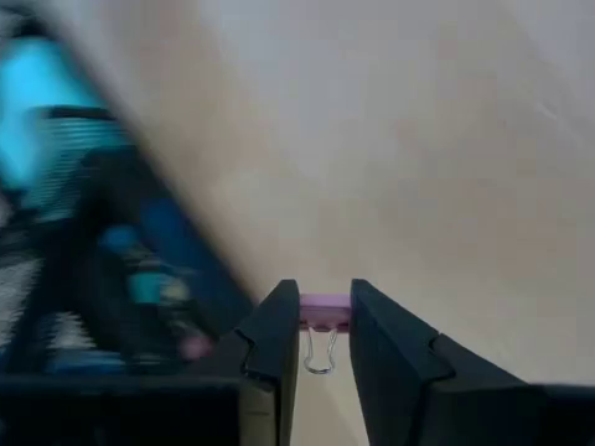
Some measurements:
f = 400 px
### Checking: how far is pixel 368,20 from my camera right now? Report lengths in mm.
Depth: 153 millimeters.

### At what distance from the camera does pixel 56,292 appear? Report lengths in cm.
The camera is 17.6 centimeters from pixel 56,292.

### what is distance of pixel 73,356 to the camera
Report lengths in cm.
Estimated at 16.8 centimeters.

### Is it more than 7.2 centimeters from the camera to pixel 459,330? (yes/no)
yes

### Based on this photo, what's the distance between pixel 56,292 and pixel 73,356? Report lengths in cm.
Roughly 3.0 centimeters in a straight line.

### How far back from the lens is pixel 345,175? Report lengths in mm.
Looks like 165 millimeters.

